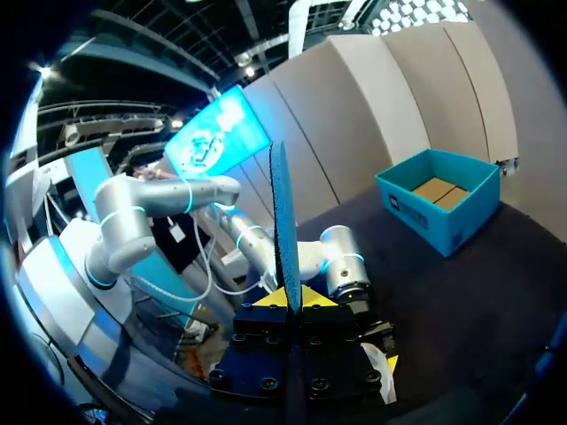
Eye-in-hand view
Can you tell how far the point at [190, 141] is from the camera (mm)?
About 1474 mm.
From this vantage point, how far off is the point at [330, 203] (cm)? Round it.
205 cm, roughly.
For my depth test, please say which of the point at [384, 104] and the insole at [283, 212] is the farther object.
Probably the point at [384, 104].
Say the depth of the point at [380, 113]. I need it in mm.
I'd say 1326 mm.
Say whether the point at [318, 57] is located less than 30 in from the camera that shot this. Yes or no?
No
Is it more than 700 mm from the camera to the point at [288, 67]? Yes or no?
Yes
